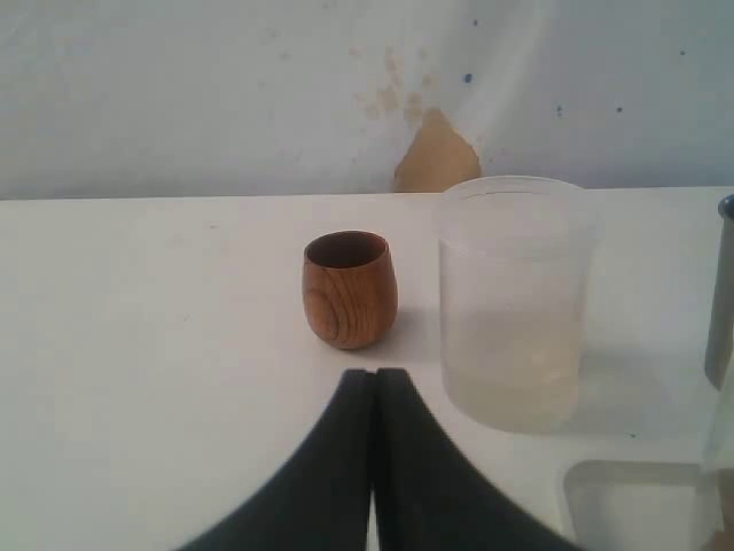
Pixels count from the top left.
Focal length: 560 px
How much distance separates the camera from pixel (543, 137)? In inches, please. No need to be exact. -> 27 in
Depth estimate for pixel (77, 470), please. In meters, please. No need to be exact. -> 0.36 m
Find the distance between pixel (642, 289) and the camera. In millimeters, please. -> 488 mm
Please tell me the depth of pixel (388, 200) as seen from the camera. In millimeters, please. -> 700 mm
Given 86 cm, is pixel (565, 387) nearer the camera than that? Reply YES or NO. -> YES
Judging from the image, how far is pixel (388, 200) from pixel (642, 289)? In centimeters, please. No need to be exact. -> 31 cm
